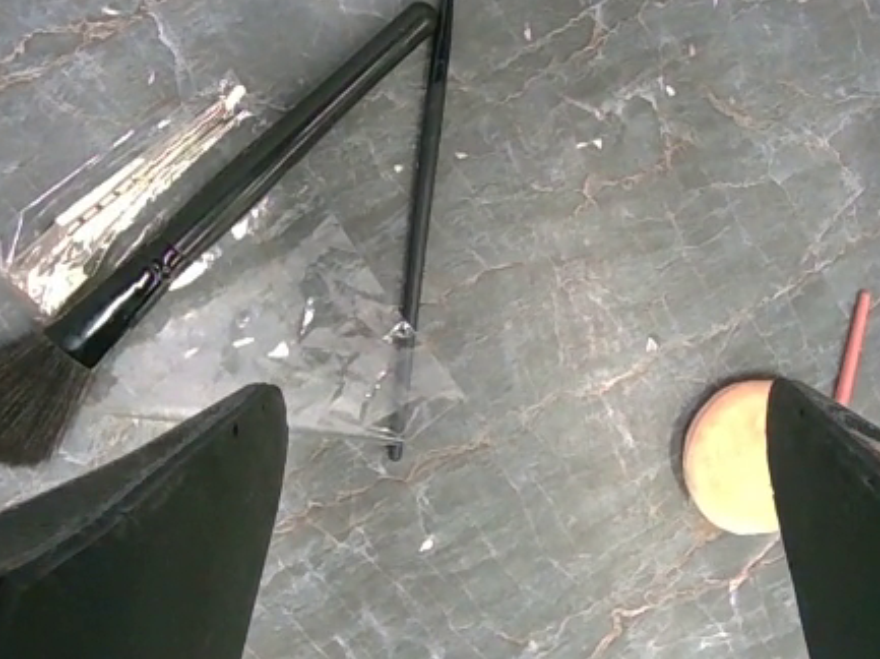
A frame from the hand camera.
Q: So in this frame, is the big black brush at [9, 399] off to the left or the right of the gripper?
A) right B) left
A: B
Q: Moving forward 4.6 inches, would the gripper's fingertips go farther than the big black brush at [9, 399]?
A) No B) Yes
A: B
